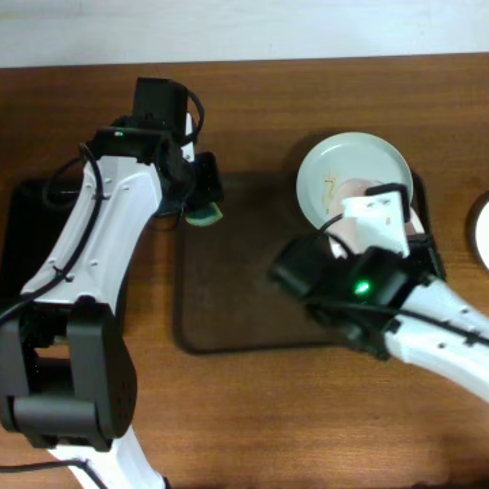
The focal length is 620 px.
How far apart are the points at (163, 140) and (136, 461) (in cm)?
32.0
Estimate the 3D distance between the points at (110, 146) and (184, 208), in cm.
19.6
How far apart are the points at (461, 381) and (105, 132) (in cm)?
41.6
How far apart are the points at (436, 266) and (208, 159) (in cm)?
33.5
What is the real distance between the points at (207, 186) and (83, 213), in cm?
26.2
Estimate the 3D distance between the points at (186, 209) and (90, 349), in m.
0.359
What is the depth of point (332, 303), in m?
0.512
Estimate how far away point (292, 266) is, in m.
0.572
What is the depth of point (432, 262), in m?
0.634
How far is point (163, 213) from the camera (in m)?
0.798
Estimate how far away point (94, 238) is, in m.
0.519
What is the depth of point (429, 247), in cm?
62.8
